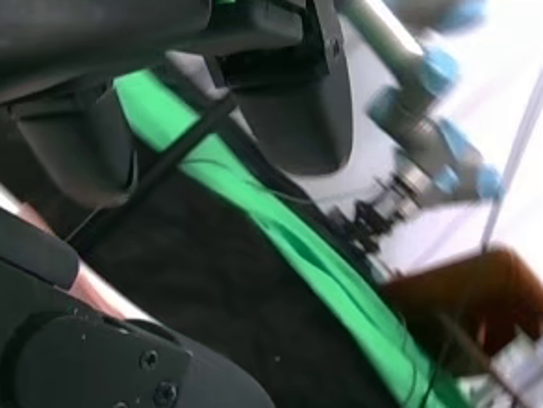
the point at (327, 353) depth	934 mm
the point at (408, 407)-the point at (508, 210) closer to camera	the point at (408, 407)
true distance the point at (136, 227) to the point at (275, 258)	175 mm
depth at the point at (134, 117)	891 mm
the point at (136, 227) z distance from camera	885 mm
the point at (375, 405) depth value	952 mm
